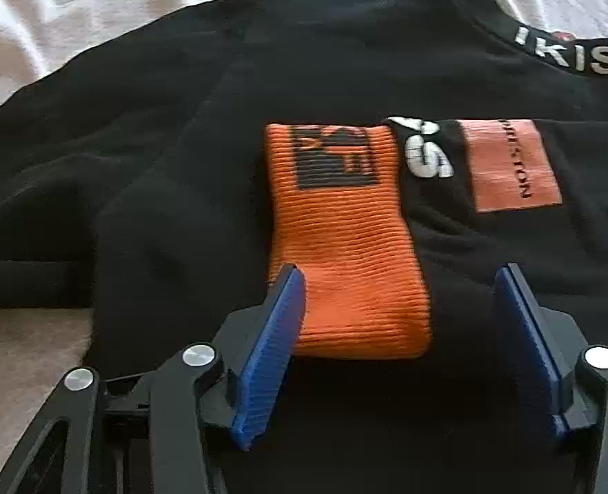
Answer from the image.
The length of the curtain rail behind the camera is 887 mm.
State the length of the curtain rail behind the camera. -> 887 mm
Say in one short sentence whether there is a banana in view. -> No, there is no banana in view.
the depth at pixel 564,327? A rough figure will do. -> 0.08 meters
Estimate the real-world distance between the white-lettered collar at 573,54 and pixel 320,346. A rough figure will do. -> 0.22 meters
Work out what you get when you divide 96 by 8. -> It comes to 12.
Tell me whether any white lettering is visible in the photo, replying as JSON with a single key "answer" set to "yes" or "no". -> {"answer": "yes"}
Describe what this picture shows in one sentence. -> A gripper with blue-padded fingers is held over black clothing that has an orange ribbed piece and white lettering on it.
Is pixel 353,214 at a shallower depth than the white-lettered collar at 573,54? -> Yep
